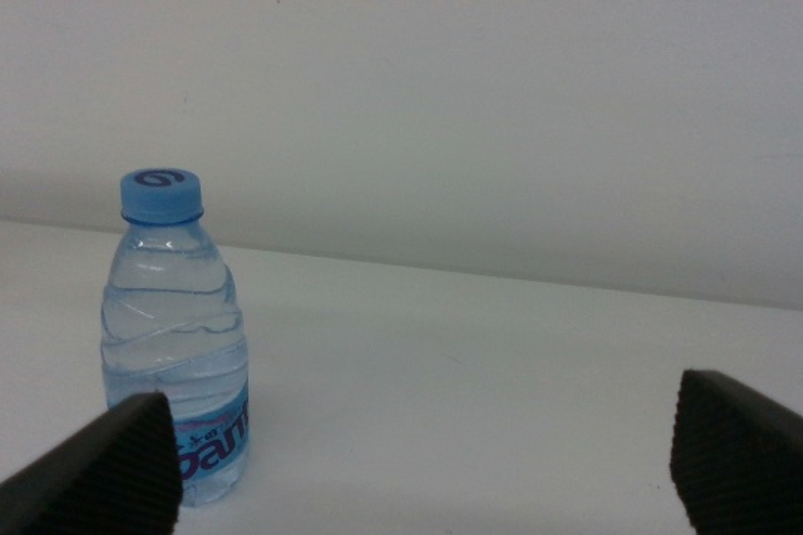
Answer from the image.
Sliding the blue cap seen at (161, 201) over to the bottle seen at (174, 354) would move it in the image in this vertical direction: down.
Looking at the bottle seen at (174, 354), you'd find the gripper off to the right in this shot.
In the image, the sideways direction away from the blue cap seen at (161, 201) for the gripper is right.
